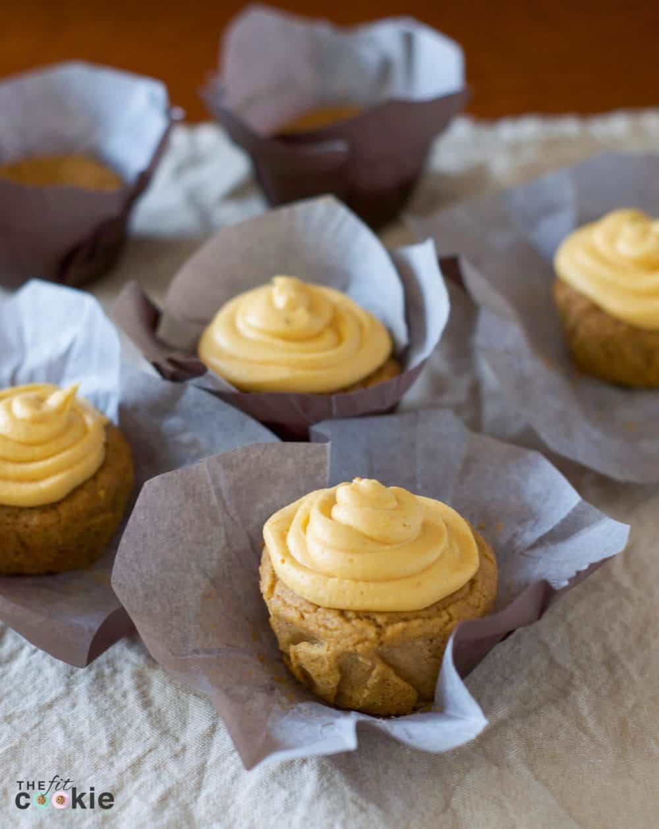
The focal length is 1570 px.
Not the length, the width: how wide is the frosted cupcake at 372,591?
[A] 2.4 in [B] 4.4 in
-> [A]
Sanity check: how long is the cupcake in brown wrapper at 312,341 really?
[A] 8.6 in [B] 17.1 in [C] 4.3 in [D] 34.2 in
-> [C]
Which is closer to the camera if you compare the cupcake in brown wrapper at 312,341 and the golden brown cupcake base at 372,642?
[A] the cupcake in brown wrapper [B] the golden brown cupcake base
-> [B]
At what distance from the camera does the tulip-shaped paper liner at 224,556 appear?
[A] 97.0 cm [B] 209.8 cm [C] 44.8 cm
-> [C]
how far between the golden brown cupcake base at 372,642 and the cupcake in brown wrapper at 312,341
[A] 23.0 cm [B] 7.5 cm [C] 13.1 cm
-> [C]
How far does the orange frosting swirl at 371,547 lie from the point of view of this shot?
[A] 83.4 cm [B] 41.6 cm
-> [B]
